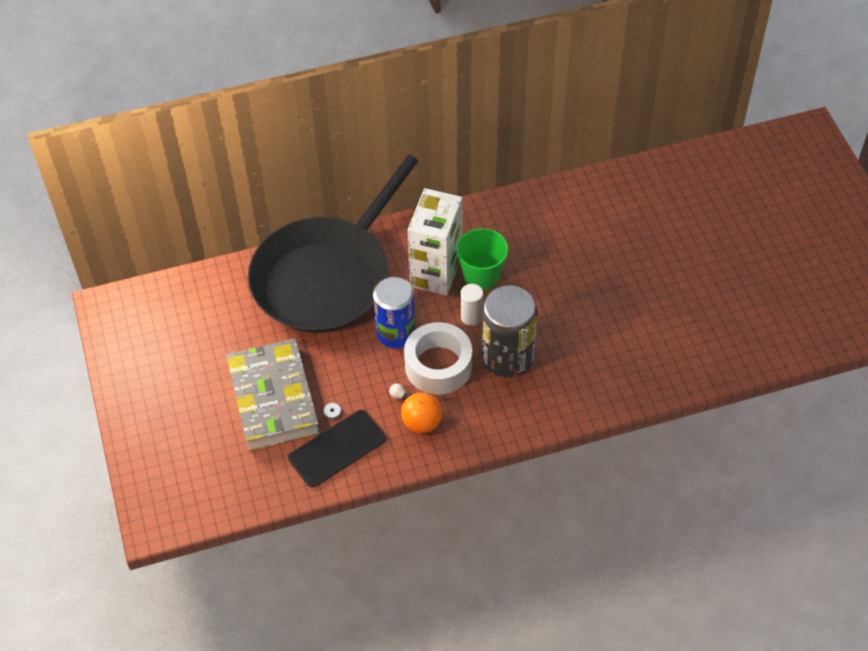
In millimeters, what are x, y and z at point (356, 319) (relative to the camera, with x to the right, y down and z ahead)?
(-132, -9, 2526)

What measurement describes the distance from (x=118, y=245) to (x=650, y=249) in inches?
41.56

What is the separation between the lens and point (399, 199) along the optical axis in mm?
3080

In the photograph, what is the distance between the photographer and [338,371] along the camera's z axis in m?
2.48

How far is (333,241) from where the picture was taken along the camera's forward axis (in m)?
2.62

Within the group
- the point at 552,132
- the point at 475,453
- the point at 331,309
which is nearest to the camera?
the point at 475,453

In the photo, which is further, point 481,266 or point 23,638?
point 23,638

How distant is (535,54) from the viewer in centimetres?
284.9

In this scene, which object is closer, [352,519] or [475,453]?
[475,453]

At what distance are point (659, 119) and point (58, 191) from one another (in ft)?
4.06

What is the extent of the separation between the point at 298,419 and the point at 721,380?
0.70m

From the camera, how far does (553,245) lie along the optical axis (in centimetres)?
261.8

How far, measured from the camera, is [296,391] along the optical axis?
241.7 centimetres

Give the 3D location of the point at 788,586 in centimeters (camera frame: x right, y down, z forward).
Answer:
(69.3, 50.9, 290.2)

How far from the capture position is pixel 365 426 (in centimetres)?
240.5

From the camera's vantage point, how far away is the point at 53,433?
122.97 inches

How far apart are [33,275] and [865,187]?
182.2cm
